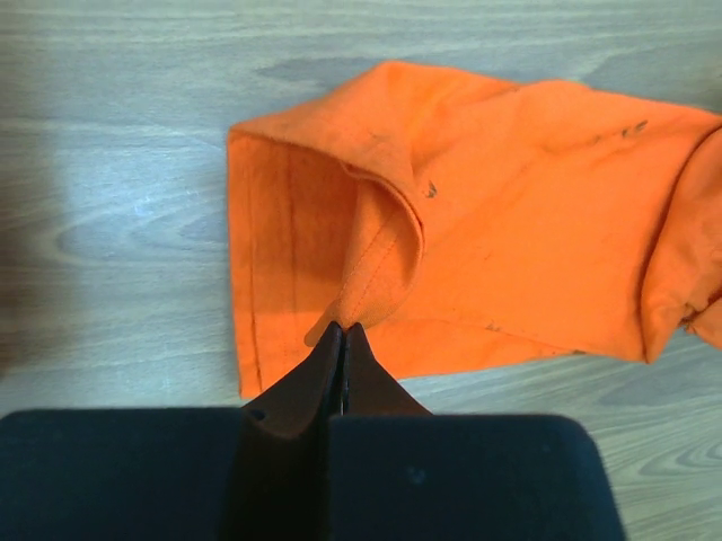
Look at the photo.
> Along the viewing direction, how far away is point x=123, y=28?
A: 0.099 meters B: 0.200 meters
B
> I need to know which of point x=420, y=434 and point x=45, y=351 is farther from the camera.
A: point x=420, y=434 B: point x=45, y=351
B
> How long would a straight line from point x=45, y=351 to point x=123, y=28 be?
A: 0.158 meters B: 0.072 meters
A
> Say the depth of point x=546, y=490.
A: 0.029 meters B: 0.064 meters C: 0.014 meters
A
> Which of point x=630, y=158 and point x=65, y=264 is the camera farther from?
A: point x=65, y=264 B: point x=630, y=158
B
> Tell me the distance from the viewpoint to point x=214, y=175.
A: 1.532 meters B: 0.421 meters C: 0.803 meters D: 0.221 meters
D
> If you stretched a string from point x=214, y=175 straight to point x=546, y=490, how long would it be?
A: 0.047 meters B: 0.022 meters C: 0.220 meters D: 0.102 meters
C
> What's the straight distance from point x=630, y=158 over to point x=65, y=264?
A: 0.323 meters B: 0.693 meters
A
